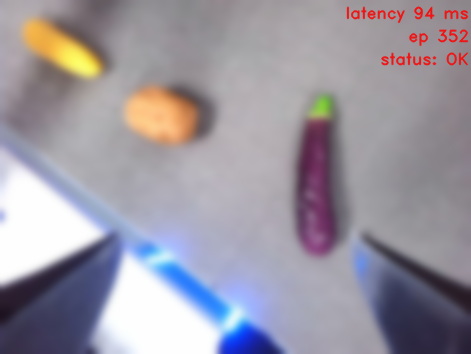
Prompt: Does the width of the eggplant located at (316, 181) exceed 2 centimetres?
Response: Yes.

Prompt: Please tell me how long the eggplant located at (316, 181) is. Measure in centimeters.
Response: Approx. 15.3 centimetres.

